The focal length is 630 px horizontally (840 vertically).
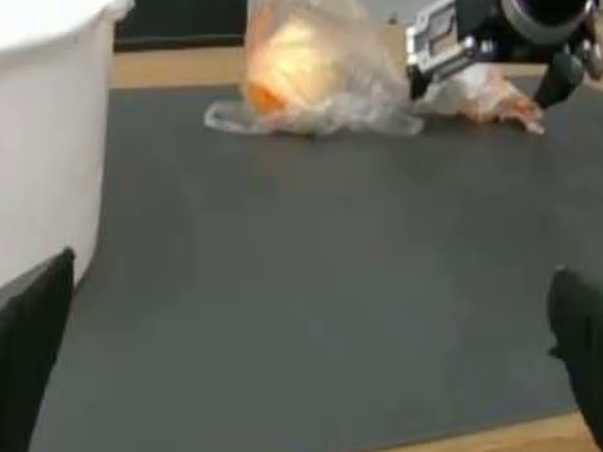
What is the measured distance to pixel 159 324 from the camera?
0.255 metres

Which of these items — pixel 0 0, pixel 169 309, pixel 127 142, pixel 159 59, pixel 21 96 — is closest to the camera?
pixel 21 96

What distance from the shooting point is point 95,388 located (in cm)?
22.1

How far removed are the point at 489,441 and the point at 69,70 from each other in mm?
177

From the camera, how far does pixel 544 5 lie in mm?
402

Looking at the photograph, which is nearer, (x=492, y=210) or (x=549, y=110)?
(x=492, y=210)

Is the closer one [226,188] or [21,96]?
[21,96]

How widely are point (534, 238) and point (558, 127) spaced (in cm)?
19.6

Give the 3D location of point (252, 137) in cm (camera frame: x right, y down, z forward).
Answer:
(-3.6, -4.6, 44.4)

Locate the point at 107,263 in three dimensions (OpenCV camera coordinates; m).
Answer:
(-0.093, 0.014, 0.292)

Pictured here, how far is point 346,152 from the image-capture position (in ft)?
1.416

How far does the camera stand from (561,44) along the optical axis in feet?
1.407

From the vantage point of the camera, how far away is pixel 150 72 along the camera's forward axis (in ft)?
1.940

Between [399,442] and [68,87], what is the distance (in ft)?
0.489

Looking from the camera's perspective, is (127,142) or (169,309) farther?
(127,142)

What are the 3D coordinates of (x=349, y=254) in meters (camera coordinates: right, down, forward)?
(0.023, 0.011, 0.316)

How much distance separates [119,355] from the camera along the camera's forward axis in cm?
23.7

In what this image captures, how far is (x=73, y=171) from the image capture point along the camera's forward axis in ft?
0.775

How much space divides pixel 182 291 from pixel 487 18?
0.848 feet

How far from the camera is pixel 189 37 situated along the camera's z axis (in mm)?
678

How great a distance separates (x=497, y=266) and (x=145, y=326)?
0.575 feet

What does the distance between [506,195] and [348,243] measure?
12.1 centimetres

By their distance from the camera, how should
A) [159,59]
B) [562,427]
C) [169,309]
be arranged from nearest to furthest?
1. [562,427]
2. [169,309]
3. [159,59]
